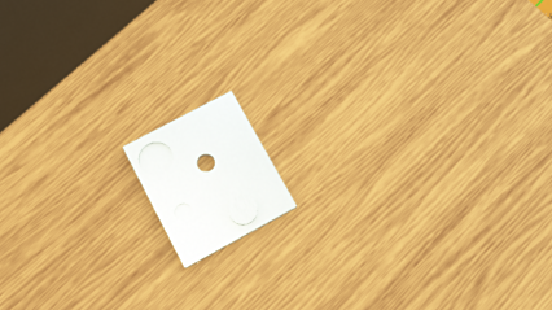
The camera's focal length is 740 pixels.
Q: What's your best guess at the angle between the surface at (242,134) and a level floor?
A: 0 deg.
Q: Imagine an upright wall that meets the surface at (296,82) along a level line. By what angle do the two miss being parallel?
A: 90 deg.
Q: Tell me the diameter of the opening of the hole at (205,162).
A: 1.8cm.
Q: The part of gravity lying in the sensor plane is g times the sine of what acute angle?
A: 14 deg.
